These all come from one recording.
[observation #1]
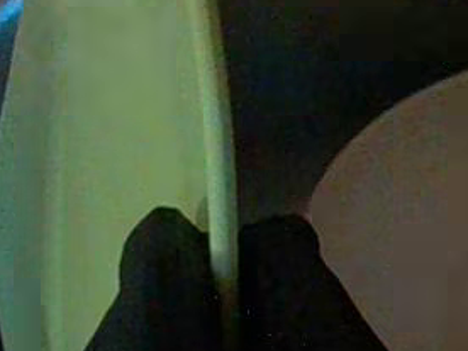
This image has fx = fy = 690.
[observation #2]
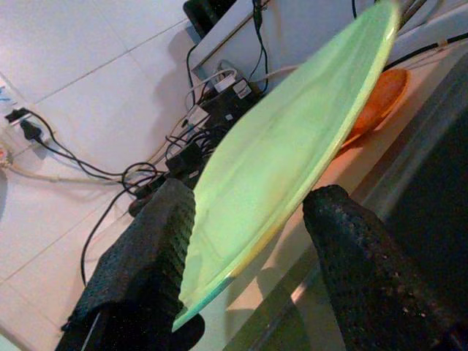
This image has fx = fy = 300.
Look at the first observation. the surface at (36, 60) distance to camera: 8 inches
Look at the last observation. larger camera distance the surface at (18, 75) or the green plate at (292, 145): the surface at (18, 75)
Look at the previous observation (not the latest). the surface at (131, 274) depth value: 3 inches
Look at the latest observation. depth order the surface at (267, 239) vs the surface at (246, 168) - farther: the surface at (246, 168)
